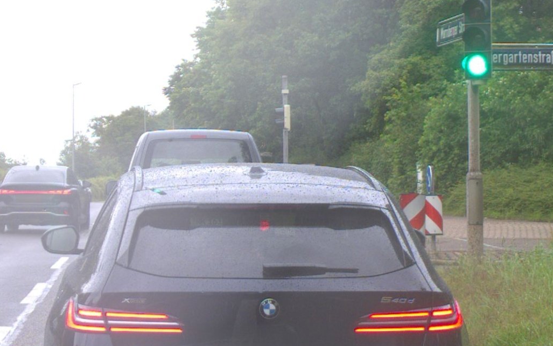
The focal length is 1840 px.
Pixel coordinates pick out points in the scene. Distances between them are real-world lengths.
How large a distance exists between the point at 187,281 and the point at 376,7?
57.6 metres

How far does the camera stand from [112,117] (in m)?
7.14

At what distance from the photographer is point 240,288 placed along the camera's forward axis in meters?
7.22

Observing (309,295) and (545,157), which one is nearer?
(309,295)

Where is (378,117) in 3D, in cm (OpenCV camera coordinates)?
(345, -189, 6294)

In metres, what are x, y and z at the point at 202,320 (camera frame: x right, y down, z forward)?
(-0.29, 0.57, 7.21)

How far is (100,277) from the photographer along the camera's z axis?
725cm

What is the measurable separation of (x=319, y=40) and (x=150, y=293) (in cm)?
5619

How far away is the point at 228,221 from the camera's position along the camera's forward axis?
24.1 feet

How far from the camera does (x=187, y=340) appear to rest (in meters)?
7.23

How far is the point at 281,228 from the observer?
7.25m

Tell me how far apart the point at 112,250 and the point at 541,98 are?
139ft

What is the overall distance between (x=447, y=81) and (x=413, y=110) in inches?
105

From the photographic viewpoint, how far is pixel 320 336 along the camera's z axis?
728cm

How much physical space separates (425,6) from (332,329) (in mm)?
52124

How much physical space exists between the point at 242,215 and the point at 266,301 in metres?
0.35

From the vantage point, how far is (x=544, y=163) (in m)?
48.0

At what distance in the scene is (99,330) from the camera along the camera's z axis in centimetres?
718

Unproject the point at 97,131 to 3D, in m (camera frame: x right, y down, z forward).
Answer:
(-0.70, -0.16, 7.24)

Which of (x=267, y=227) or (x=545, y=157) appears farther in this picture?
(x=545, y=157)
